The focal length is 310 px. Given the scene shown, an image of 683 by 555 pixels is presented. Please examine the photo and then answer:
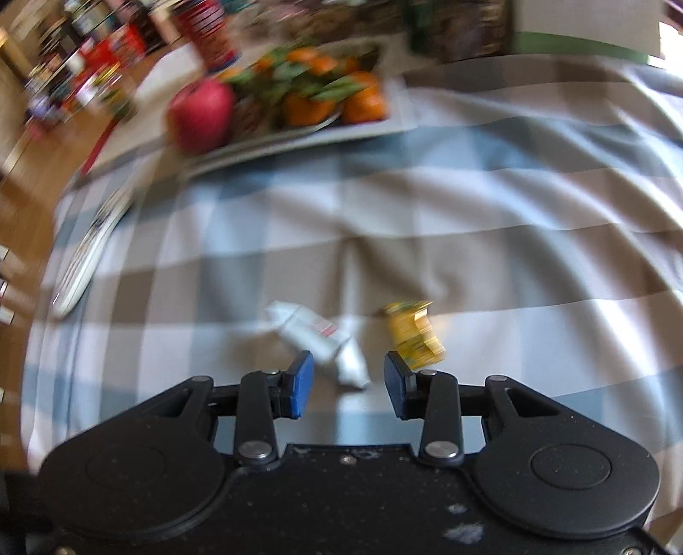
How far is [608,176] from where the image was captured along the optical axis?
7.85 inches

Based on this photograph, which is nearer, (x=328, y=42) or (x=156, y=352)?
(x=156, y=352)

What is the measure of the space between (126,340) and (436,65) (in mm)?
424

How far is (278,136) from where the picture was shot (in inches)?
10.15

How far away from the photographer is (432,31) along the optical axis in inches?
10.66

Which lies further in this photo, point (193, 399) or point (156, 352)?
point (156, 352)

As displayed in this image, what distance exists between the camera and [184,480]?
42mm

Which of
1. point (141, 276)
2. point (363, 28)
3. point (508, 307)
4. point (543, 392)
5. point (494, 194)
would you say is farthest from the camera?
point (363, 28)

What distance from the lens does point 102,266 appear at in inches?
11.62

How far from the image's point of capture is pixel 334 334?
0.196 meters

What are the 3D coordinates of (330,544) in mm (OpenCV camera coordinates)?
(-3, 38, 34)

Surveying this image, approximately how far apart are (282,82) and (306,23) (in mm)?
260

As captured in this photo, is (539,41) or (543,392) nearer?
(543,392)

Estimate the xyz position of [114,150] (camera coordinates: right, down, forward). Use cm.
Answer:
(-41.2, -22.5, 40.4)

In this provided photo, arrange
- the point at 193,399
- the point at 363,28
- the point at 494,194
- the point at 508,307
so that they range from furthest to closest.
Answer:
1. the point at 363,28
2. the point at 494,194
3. the point at 508,307
4. the point at 193,399

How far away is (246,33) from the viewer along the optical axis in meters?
0.443

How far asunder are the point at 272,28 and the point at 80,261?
0.401m

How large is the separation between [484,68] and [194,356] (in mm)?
380

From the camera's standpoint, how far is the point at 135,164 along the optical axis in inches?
14.14

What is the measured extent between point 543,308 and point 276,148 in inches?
9.77

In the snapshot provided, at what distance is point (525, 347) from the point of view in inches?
7.16

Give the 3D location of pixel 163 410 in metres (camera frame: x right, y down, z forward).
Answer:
(-0.049, 0.034, 0.067)

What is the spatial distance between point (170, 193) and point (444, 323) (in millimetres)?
313
